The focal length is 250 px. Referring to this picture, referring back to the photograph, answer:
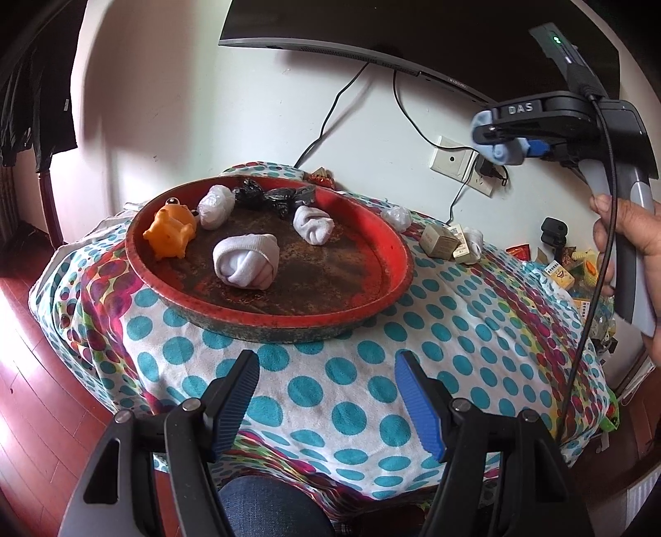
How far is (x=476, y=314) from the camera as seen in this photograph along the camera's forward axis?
0.933 feet

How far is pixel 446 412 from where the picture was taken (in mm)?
70

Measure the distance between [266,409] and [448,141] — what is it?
590mm

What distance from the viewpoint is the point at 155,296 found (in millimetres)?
190

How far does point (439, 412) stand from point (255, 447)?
248mm

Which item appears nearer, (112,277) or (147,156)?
(112,277)

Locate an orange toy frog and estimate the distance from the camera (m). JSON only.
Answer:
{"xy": [171, 229], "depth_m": 0.207}

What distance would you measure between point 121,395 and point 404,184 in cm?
67.8

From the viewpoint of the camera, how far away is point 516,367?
0.739 feet

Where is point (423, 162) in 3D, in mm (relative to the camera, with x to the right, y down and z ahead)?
(220, -277, 497)

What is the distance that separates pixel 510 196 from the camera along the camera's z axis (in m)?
0.489

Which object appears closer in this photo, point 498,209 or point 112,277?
point 112,277

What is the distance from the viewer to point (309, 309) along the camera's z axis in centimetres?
22.8

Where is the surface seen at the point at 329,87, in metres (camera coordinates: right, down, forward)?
(0.008, -0.430, 0.428)

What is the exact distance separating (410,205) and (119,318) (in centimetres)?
59.3

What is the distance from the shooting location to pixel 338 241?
1.130 feet

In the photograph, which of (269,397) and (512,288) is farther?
(512,288)

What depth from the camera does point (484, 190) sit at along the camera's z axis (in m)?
0.495

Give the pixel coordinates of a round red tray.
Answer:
(396, 264)
